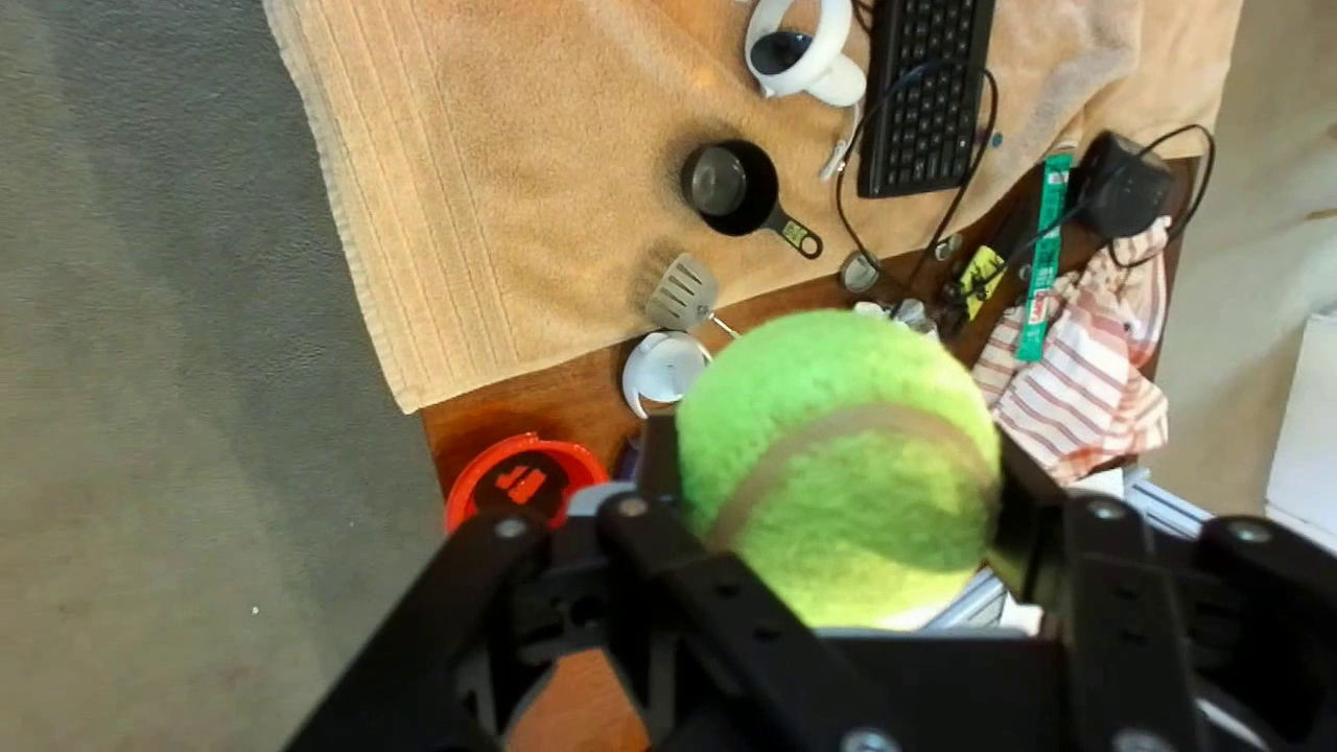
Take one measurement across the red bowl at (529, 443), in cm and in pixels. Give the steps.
Real size ≈ 13.9 cm
Edge pixels: (451, 486), (607, 474)
Apparent size = sqrt((607 - 451)^2 + (486 - 474)^2) = 156 px
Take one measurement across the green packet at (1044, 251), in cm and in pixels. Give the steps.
Real size ≈ 26.0 cm
Edge pixels: (1029, 363), (1058, 153)
Apparent size = sqrt((1058 - 1029)^2 + (363 - 153)^2) = 212 px
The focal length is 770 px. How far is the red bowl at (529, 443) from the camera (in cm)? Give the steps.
Depth = focal length * real size / apparent size = 770 * 13.9 / 156 = 68.6 cm
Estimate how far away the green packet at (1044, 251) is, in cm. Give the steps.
Depth = focal length * real size / apparent size = 770 * 26.0 / 212 = 94.4 cm
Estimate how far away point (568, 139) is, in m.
0.63
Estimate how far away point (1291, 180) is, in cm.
240.8
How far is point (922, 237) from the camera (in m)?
0.82
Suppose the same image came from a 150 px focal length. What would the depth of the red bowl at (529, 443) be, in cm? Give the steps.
Depth = focal length * real size / apparent size = 150 * 13.9 / 156 = 13.4 cm
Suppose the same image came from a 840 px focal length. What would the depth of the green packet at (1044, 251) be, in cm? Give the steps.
Depth = focal length * real size / apparent size = 840 * 26.0 / 212 = 103.0 cm
